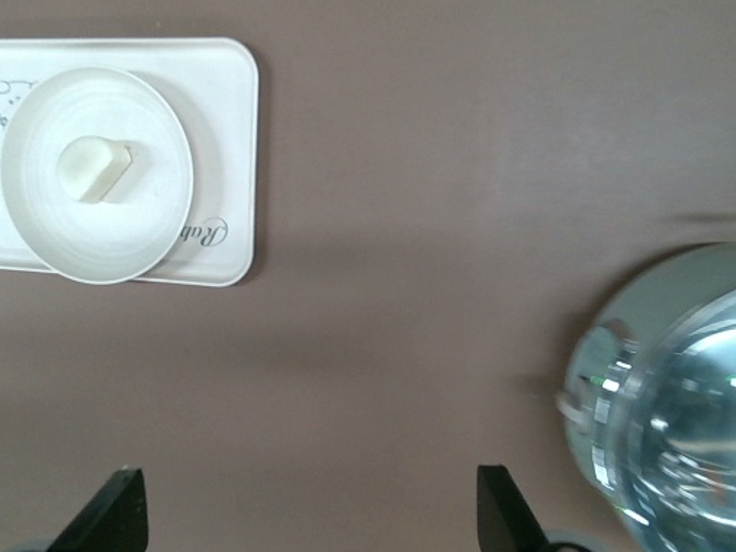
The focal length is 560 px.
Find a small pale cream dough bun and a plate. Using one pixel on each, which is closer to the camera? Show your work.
Small pale cream dough bun: pixel (92, 161), depth ≈ 49.1 cm
Plate: pixel (105, 241), depth ≈ 54.3 cm
Comparison: 49.1 < 54.3
Closer: small pale cream dough bun
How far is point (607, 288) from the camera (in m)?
0.463
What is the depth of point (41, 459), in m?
0.590
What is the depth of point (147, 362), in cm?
55.2
